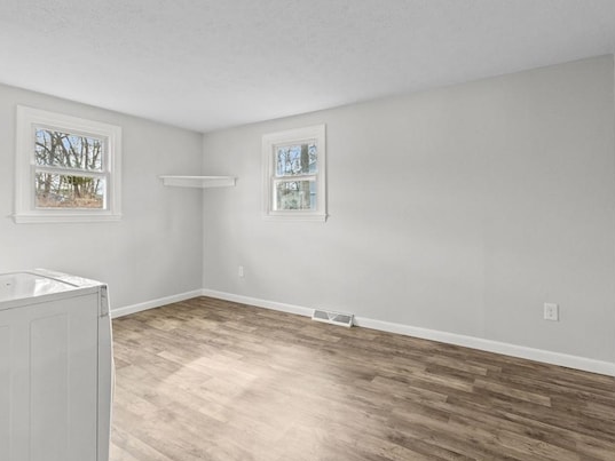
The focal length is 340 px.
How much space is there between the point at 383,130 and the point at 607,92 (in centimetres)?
177

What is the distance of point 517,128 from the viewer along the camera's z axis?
9.06 feet

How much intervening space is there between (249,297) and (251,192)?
1.39 metres

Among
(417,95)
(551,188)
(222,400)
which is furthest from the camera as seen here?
(417,95)

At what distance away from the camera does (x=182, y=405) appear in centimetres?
217

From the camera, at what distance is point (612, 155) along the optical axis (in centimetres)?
240

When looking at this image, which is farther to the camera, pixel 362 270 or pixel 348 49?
pixel 362 270

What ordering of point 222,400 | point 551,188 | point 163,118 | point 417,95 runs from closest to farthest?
1. point 222,400
2. point 551,188
3. point 417,95
4. point 163,118

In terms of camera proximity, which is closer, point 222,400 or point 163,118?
point 222,400

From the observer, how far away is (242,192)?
4595 millimetres

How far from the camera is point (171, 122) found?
4.40 meters

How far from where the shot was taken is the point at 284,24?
2.14 meters

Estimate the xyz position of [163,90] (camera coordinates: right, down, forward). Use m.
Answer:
(-1.37, -1.34, 3.29)

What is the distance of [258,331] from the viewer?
3.53 meters

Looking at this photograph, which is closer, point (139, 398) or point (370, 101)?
point (139, 398)

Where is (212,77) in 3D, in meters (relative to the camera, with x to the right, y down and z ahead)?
(-0.82, -1.34, 2.97)

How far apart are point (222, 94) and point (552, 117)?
292cm

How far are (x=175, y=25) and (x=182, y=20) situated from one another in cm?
9

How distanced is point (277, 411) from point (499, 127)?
9.19 ft

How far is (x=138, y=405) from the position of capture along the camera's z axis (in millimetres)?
2171

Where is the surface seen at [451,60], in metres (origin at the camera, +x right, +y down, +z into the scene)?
(1.12, -1.32, 2.57)

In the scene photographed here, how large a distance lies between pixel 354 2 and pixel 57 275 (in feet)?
6.76

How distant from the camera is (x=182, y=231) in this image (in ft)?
15.6
